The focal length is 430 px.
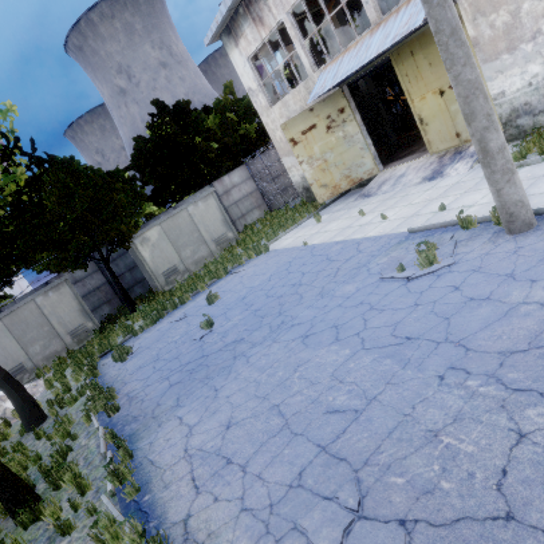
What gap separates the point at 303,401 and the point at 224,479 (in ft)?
5.50

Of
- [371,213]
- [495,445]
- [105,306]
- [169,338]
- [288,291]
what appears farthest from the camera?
[105,306]

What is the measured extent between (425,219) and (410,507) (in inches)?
356

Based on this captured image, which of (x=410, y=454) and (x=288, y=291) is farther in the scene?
(x=288, y=291)

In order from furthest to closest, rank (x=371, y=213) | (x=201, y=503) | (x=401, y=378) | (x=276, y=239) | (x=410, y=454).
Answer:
(x=276, y=239) > (x=371, y=213) > (x=401, y=378) > (x=201, y=503) > (x=410, y=454)

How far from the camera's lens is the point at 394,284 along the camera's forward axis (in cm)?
898

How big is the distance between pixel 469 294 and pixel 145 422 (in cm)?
661

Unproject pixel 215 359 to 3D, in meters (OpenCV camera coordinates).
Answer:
(-1.39, 2.12, 10.02)

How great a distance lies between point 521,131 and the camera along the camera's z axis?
1429 centimetres

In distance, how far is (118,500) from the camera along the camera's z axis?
6.40m

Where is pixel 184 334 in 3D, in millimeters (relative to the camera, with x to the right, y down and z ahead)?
(-2855, 2023, 13387)

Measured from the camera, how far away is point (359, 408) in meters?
5.79

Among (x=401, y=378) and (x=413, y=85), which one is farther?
(x=413, y=85)

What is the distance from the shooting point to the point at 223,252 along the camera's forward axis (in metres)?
24.0

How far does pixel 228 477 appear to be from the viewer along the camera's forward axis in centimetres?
567

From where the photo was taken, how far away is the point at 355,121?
1918 centimetres

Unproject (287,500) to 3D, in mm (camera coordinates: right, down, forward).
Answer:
(165, 2653, 4807)

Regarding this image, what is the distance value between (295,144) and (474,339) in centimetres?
1504

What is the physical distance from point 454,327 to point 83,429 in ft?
28.7

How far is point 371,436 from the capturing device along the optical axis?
17.0ft

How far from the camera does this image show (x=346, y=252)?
12.7m

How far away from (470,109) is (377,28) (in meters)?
9.61

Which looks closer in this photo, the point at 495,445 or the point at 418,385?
the point at 495,445
